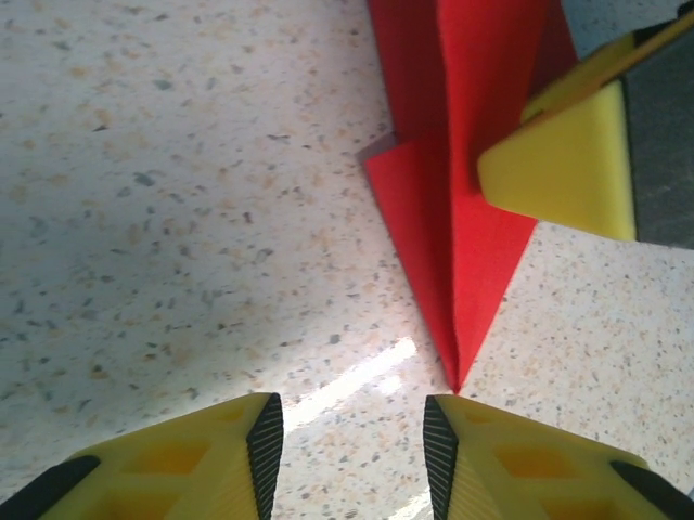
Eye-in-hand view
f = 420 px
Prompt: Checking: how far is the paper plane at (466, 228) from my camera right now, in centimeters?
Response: 13.5 centimeters

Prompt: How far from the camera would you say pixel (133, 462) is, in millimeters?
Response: 62 millimeters

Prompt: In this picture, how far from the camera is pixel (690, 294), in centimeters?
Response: 23.7 centimeters

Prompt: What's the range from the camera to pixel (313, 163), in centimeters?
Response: 13.4 centimeters

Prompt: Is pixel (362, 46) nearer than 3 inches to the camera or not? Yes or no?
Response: No

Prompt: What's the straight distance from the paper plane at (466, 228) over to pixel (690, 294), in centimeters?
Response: 18.9 centimeters

